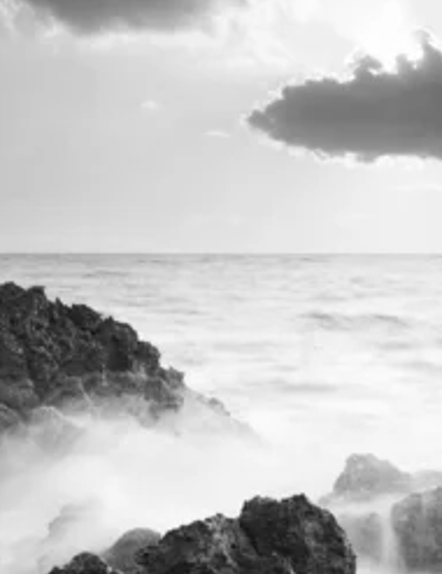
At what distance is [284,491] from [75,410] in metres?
2.39

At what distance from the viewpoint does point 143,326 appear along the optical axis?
2949 cm

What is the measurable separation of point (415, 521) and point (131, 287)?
48422mm

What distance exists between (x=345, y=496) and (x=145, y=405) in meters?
3.91

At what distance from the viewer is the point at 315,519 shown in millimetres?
6071

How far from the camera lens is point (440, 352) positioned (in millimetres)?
23924

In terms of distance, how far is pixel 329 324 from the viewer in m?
31.8

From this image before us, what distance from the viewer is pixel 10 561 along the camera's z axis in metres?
8.06

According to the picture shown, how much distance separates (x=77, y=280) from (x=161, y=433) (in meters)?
57.3

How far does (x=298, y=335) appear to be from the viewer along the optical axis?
2712cm

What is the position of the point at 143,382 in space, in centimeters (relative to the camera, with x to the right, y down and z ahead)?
(-87, 105, 1221)

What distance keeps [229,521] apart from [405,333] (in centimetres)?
2280

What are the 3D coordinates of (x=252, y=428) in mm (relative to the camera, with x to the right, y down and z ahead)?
(374, 1732, 13636)

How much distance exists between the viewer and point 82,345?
12357 millimetres

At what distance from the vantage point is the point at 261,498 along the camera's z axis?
6.14 meters

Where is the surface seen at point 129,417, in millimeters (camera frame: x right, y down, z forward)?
(-970, 1361, 11570)

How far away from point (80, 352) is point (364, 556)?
217 inches

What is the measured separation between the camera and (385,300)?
1694 inches
